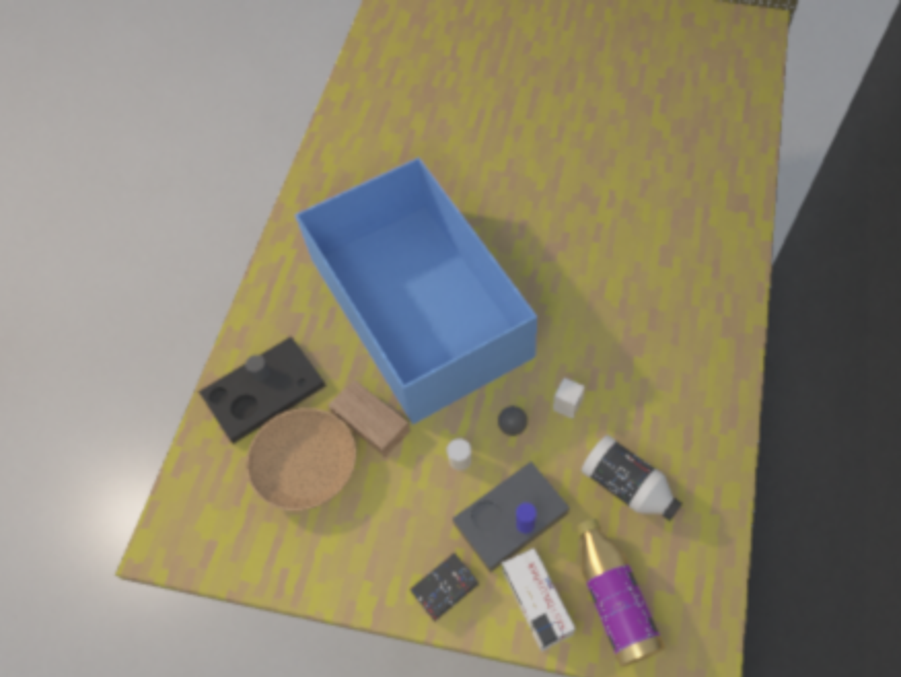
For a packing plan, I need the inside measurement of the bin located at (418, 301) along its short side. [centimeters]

20

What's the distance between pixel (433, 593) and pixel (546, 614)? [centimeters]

15

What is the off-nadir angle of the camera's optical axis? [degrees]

30

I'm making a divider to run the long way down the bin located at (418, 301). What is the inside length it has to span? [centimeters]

33

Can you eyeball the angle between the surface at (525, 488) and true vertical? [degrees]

90

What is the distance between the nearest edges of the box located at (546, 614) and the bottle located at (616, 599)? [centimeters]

4

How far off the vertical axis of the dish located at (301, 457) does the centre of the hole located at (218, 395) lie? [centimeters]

17

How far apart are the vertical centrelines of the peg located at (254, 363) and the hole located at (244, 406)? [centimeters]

6

